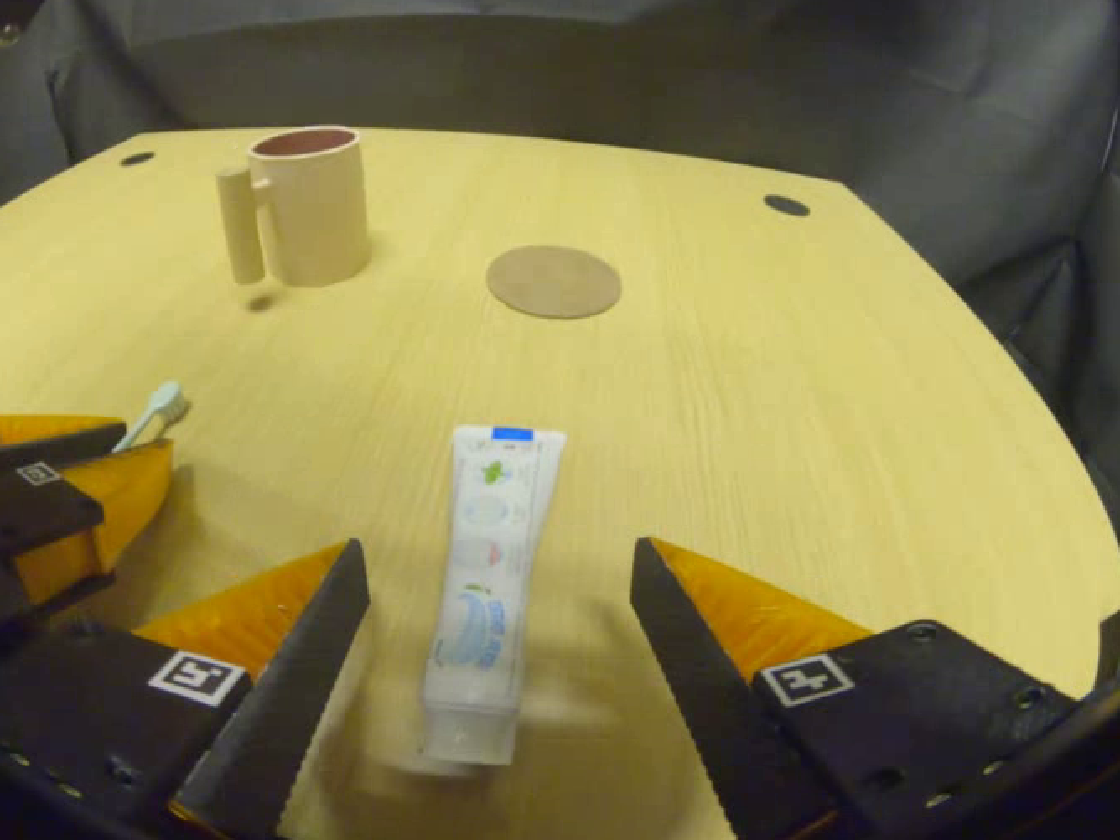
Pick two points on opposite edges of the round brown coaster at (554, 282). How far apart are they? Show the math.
Real size ≈ 9.1 cm
Opposite edges: (487, 282), (621, 282)
Size in the image = 621 - 487 = 134 px
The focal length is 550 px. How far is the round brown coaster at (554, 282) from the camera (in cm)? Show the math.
Distance = focal length * real size / size in the image = 550 * 9.1 / 134 = 37.4 cm
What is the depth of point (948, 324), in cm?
33.6
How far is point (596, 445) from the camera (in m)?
0.249
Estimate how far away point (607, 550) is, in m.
0.202
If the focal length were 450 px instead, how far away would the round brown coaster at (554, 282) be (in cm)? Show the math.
Distance = focal length * real size / size in the image = 450 * 9.1 / 134 = 30.6 cm
